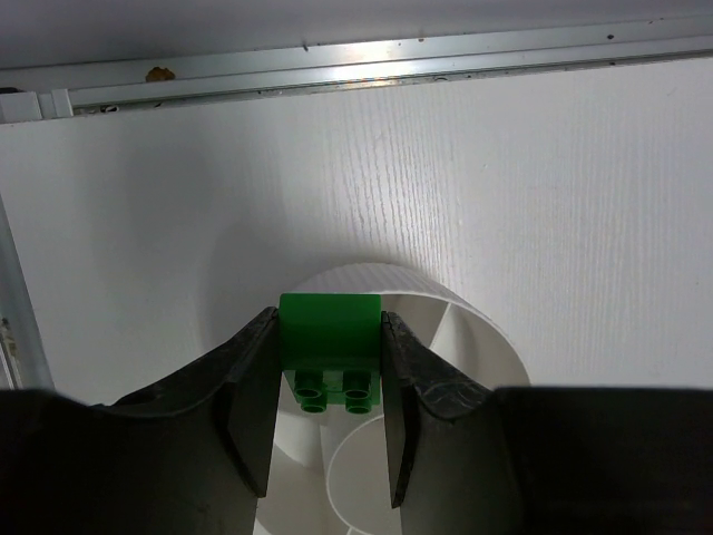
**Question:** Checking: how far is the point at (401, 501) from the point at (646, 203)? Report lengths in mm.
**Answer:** 298

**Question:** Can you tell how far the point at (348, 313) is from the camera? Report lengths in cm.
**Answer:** 14.0

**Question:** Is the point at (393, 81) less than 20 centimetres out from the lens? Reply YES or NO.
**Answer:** NO

